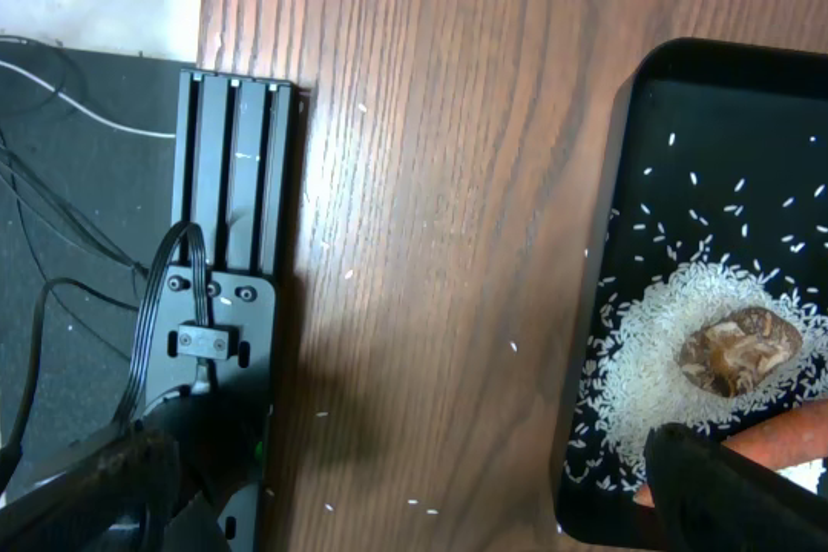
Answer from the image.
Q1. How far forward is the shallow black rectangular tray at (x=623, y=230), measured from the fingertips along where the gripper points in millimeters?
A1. 197 mm

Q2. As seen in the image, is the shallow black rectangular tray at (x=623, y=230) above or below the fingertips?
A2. Above

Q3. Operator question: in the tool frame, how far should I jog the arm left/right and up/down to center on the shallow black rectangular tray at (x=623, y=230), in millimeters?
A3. Right by 120 mm, down by 29 mm

